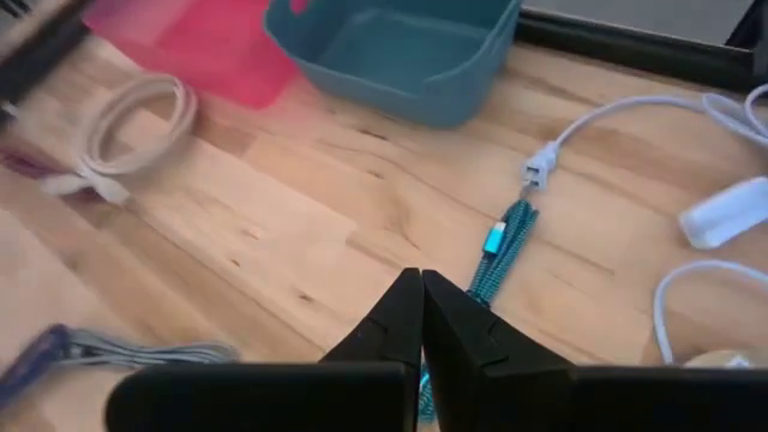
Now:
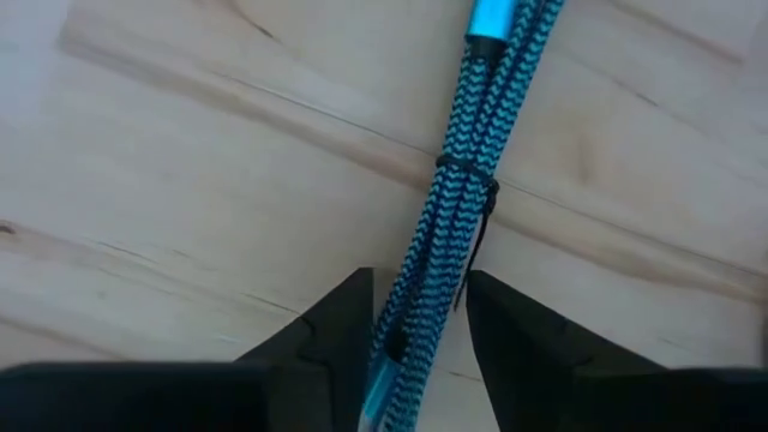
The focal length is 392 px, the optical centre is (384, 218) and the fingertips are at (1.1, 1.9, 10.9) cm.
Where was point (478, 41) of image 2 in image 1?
[486, 252]
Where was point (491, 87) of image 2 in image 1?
[489, 268]
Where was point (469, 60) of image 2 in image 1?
[482, 258]
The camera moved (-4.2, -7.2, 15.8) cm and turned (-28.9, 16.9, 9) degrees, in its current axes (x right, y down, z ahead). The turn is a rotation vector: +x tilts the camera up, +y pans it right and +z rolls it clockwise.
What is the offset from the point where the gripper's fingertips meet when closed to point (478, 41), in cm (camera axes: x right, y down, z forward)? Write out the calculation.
In image 1: (486, 252)
Lens distortion: small
With the camera's turn undone = (486, 252) rotated by (28.9, -16.9, -9) degrees = (358, 37)
Disparity in x = 358 - 478 = -120 px
Pixels from centre = 358 - 384 = -26 px
Depth = (focal length · move right - pixels from centre · move ahead) / disparity = (392 · (-4.2) - (-26) · 15.8) / (-120) = (-1646.4 - (-410.8)) / (-120) = -1235.6 / (-120) = 10.3 cm
Right of the camera = (x - centre x) · depth / focal length = (478 - 384) · 10.3 / 392 = 2.5 cm
Down from the camera = (y - centre y) · depth / focal length = (41 - 218) · 10.3 / 392 = -4.7 cm
From the fingertips = (right, down, depth) - fingertips = (2.5, -4.7, 10.3) - (1.1, 1.9, 10.9) = (1.4, -6.6, -0.6) cm
Would the fingertips close on that exact spot? no
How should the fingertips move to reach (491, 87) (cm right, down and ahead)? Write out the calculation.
In image 1: (489, 268)
Lens distortion: small
With the camera's turn undone = (489, 268) rotated by (28.9, -16.9, -9) degrees = (363, 55)
Disparity in x = 363 - 491 = -128 px
Pixels from centre = 363 - 384 = -21 px
Depth = (focal length · move right - pixels from centre · move ahead) / disparity = (392 · (-4.2) - (-21) · 15.8) / (-128) = (-1646.4 - (-331.8)) / (-128) = -1314.6 / (-128) = 10.3 cm
Right of the camera = (x - centre x) · depth / focal length = (491 - 384) · 10.3 / 392 = 2.8 cm
Down from the camera = (y - centre y) · depth / focal length = (87 - 218) · 10.3 / 392 = -3.4 cm
From the fingertips = (right, down, depth) - fingertips = (2.8, -3.4, 10.3) - (1.1, 1.9, 10.9) = (1.7, -5.3, -0.6) cm
Would the fingertips close on that exact spot? no
